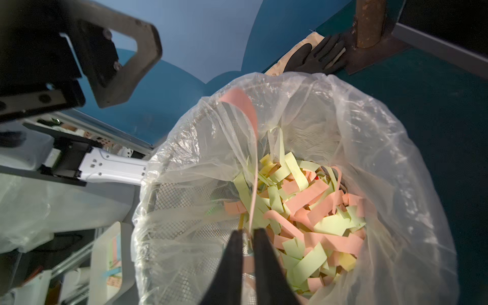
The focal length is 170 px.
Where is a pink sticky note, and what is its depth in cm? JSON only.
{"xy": [307, 195], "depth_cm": 27.8}
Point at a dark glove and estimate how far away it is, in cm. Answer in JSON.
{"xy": [307, 61], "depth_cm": 48.0}
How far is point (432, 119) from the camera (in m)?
0.32
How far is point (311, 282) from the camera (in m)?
0.23
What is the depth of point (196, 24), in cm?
47.6
